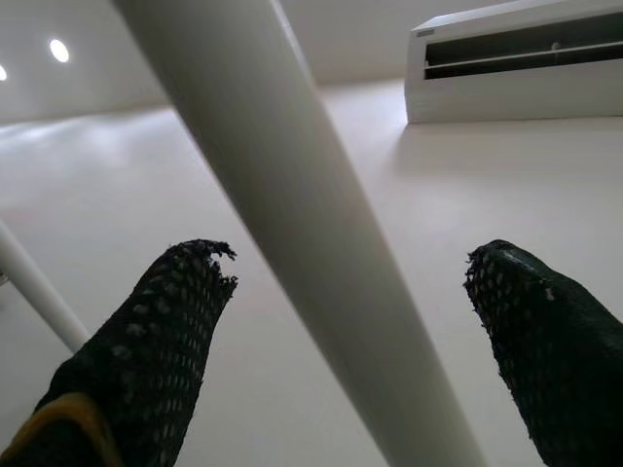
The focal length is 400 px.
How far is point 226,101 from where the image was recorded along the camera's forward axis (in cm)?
5.5

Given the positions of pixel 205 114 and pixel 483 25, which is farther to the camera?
pixel 483 25

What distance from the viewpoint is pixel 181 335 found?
0.07m

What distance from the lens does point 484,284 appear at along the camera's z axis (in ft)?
0.30

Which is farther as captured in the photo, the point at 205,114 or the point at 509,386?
the point at 509,386

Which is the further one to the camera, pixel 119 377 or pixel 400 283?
pixel 400 283

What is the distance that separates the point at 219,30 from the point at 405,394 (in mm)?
81

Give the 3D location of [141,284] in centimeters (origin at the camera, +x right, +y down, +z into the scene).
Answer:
(-3.4, 1.1, 7.7)

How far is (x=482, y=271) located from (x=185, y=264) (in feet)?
0.22

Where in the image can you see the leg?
(311, 243)

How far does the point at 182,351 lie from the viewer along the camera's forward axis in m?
0.07

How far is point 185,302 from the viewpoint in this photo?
0.08 metres

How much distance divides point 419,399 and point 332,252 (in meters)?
0.05

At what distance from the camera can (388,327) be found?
0.08 m

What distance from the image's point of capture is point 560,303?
70mm

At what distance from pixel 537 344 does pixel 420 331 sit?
2.3cm

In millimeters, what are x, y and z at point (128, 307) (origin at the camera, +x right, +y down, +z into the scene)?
(-33, 14, 70)

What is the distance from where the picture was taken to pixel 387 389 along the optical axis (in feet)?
0.28
